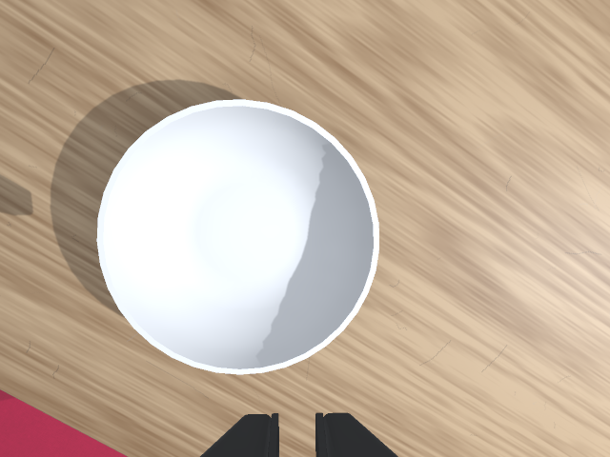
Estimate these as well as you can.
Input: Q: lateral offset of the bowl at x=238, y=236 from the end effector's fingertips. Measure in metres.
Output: 0.033 m left, roughly.
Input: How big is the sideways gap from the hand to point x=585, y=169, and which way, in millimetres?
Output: 170 mm right.
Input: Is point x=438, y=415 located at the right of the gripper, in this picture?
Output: Yes
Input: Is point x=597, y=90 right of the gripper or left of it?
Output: Looks like right.
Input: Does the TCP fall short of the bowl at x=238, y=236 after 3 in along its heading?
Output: Yes
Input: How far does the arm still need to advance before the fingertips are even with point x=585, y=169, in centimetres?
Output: 14.9 cm along the approach axis.
